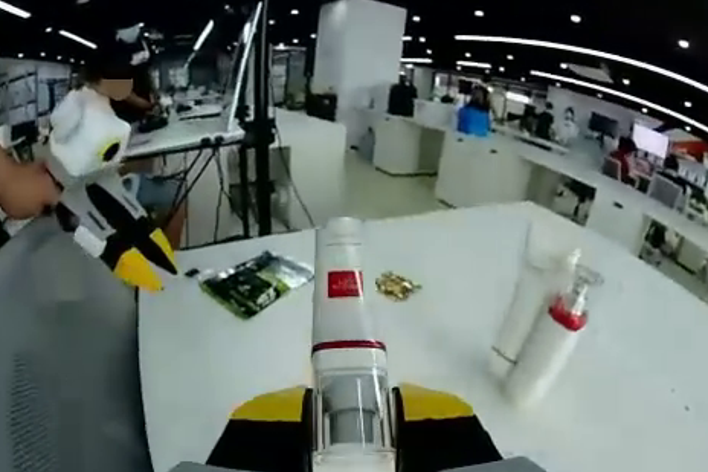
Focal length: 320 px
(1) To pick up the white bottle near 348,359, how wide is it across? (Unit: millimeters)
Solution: ~24mm
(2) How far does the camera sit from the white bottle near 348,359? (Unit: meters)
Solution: ~0.112m
